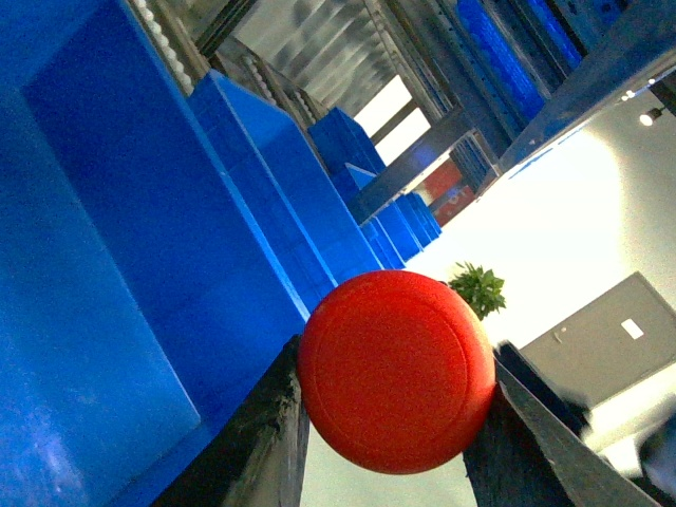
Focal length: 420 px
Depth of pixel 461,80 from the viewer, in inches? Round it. 35
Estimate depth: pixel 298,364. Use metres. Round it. 0.08
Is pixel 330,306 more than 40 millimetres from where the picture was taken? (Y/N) Y
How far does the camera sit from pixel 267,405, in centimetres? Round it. 7
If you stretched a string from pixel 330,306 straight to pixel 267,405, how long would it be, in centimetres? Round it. 2
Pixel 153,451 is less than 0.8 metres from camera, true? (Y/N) Y
